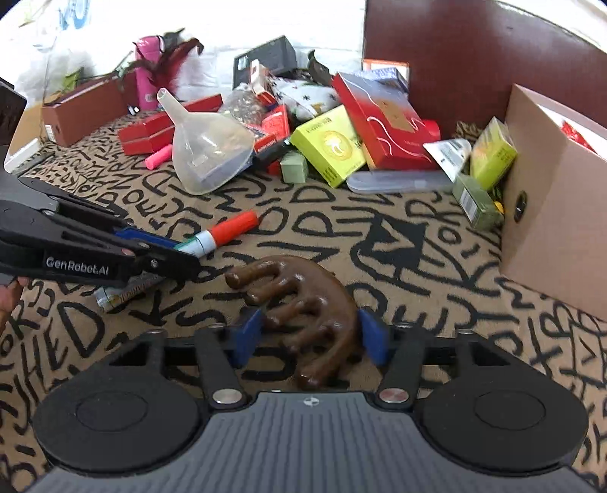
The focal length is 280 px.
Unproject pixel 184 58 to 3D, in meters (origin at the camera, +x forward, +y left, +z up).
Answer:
(0.450, 0.264, 0.388)

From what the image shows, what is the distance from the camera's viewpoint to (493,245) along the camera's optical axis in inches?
8.27

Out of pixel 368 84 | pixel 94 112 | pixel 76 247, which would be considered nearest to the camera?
pixel 76 247

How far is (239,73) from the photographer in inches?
15.49

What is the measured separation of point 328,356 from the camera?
0.126m

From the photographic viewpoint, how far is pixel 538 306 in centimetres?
16.0

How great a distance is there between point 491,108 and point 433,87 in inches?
3.62

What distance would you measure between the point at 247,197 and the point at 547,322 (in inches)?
10.89

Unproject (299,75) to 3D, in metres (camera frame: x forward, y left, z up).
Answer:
(0.372, 0.019, 0.256)

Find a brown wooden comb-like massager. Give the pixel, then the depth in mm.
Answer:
(303, 299), 143 mm

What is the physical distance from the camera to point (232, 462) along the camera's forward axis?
0.123ft

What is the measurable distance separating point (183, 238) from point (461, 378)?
21.5 cm

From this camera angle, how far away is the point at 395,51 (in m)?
0.335

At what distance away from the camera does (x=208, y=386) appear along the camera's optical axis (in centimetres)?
6.0

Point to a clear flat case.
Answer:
(394, 182)

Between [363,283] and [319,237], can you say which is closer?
[363,283]

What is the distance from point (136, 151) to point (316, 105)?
254mm

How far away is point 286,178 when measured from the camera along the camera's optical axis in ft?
0.902

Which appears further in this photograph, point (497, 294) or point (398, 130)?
point (398, 130)
